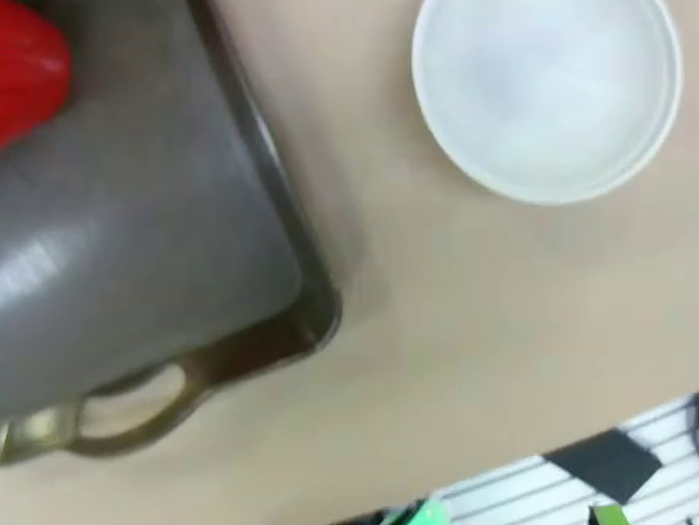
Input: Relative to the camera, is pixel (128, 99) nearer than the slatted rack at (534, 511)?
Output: Yes.
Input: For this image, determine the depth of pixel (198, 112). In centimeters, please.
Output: 25.6 centimeters.
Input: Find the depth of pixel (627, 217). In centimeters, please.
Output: 27.0 centimeters.
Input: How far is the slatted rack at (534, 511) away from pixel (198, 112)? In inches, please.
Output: 19.6 inches.
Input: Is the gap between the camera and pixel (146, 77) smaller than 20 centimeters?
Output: No.
